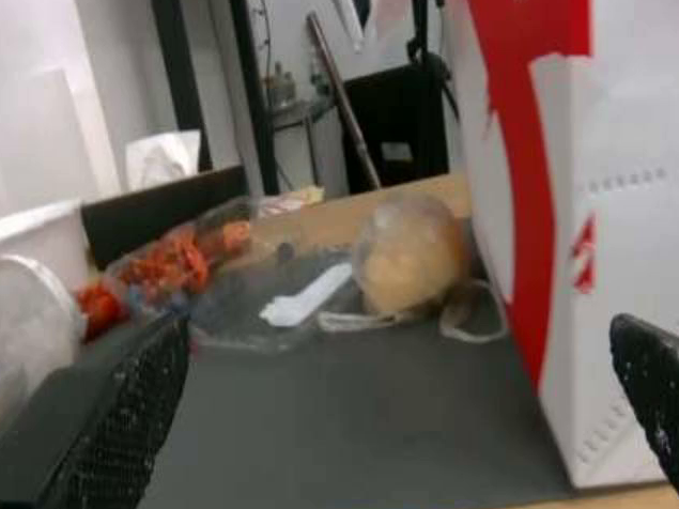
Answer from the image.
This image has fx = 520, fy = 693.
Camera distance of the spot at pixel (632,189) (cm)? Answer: 18
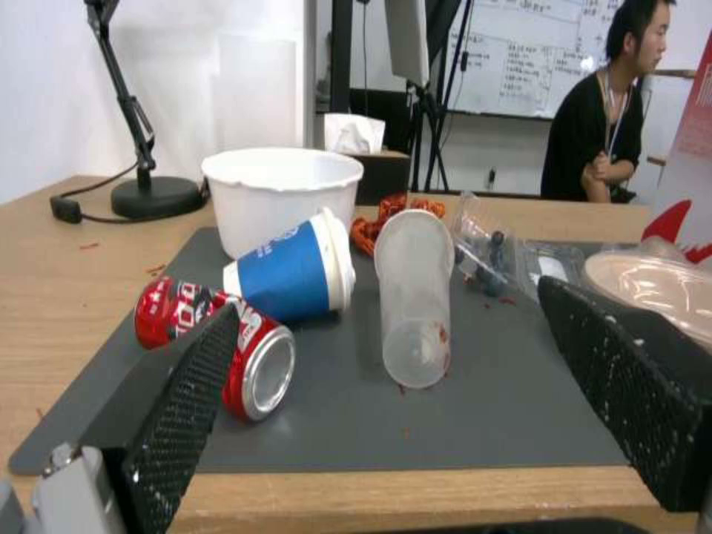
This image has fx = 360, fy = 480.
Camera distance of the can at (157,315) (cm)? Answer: 29
